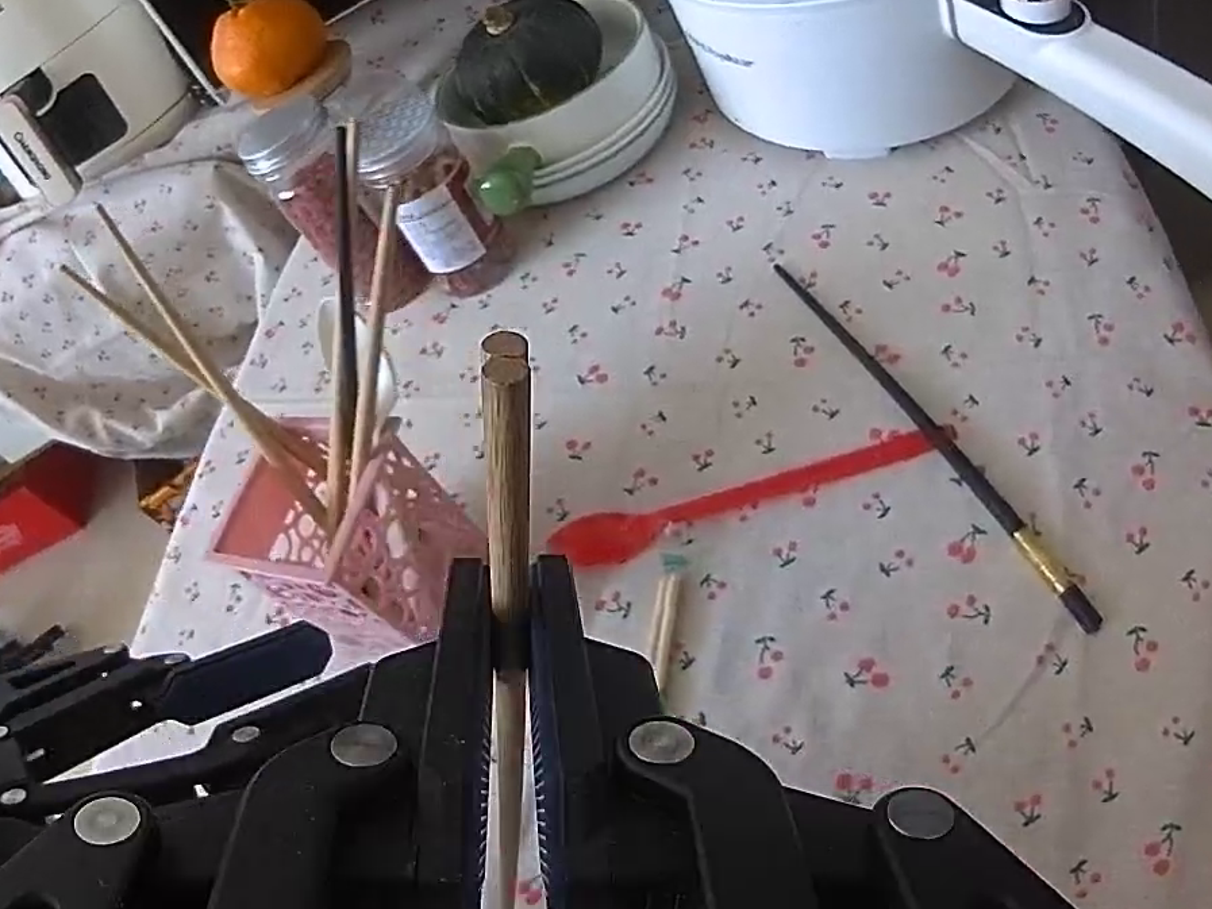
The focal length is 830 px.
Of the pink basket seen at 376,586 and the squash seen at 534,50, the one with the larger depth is the squash.
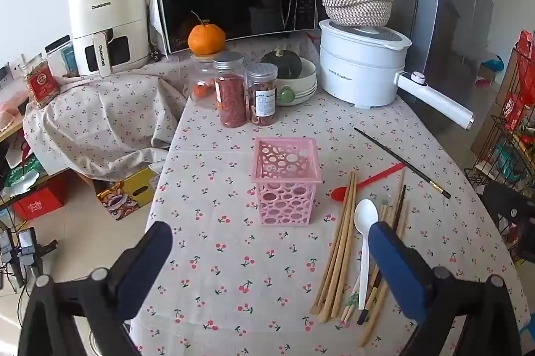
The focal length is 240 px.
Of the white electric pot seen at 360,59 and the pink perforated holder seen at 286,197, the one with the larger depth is the white electric pot.
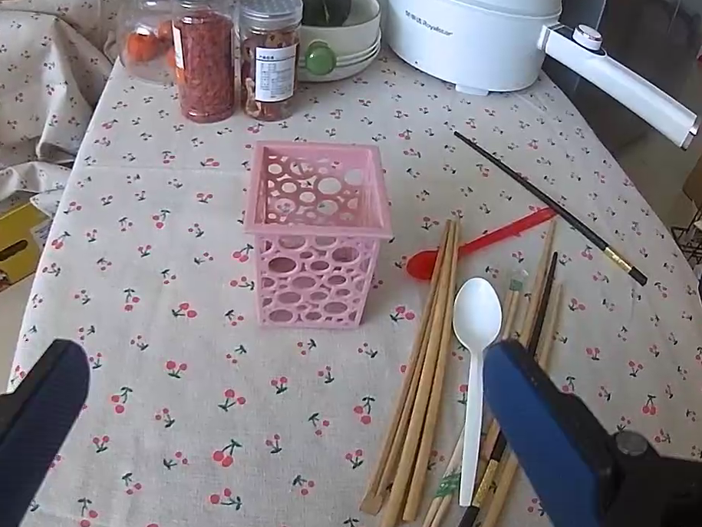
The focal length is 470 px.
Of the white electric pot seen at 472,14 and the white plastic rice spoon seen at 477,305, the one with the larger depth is the white electric pot.
